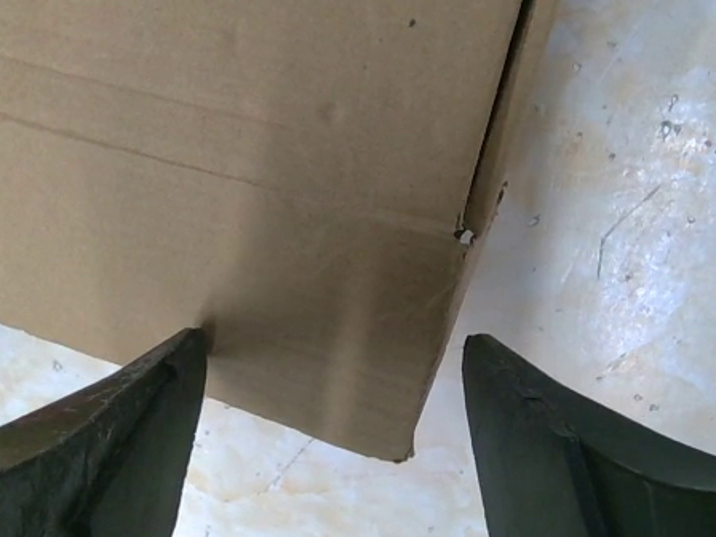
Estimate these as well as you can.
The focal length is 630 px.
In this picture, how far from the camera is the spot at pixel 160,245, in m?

0.146 m

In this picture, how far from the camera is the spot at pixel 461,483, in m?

0.217 m

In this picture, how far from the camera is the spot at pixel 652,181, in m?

0.176 m

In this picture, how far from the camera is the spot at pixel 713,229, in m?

0.175 m

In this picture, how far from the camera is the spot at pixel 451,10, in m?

0.116 m

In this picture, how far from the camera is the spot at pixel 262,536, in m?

0.245 m

